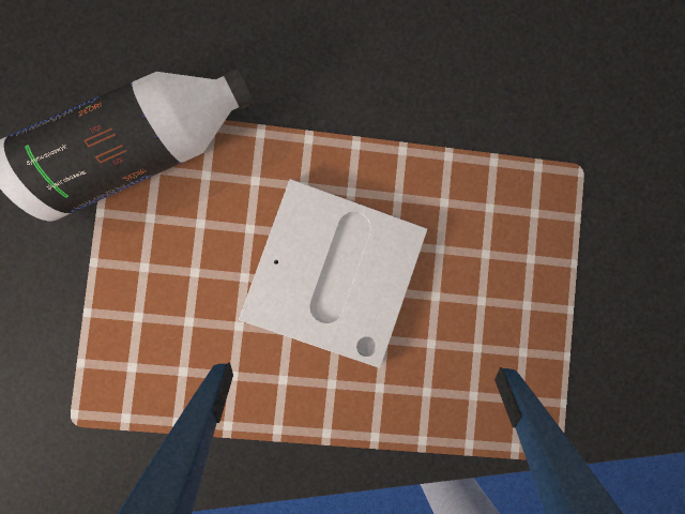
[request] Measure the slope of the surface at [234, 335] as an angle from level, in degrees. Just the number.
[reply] 0
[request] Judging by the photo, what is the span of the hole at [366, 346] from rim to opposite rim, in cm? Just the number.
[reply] 2
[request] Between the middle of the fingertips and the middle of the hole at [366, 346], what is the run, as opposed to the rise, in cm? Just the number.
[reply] 4
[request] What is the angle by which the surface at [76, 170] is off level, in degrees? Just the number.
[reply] 39
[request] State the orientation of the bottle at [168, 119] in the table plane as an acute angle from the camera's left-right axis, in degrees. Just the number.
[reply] 26
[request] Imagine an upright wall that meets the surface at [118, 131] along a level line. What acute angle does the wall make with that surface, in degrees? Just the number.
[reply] 73
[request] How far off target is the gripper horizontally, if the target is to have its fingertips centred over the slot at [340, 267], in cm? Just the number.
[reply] 4
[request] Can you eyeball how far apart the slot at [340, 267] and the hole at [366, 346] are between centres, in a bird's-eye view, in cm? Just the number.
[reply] 8
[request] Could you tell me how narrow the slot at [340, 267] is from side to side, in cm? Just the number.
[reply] 3
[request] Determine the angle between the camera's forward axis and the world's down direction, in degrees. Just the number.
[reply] 4
